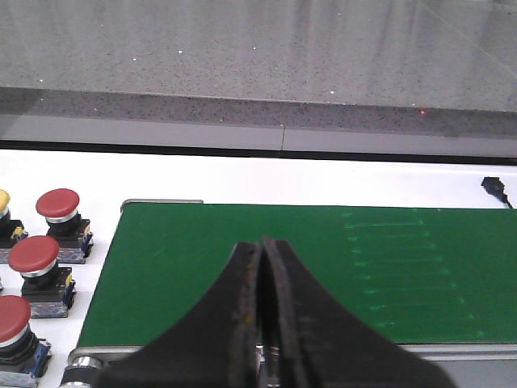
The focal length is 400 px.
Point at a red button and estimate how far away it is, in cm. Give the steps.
Pixel: (14, 309)
Edge pixels: (15, 296), (15, 335)
Size in pixels = 335 - 296 = 39 px
Actual size ~ 3.0 cm
Depth = focal length * actual size / size in pixels = 400 * 3.0 / 39 = 30.8 cm
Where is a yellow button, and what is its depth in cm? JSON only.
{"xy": [4, 196], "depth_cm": 38.5}
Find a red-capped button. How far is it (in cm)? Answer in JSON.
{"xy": [56, 204], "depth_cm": 38.0}
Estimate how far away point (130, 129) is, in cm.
56.3
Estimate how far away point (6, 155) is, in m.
0.555
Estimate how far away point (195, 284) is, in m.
0.324
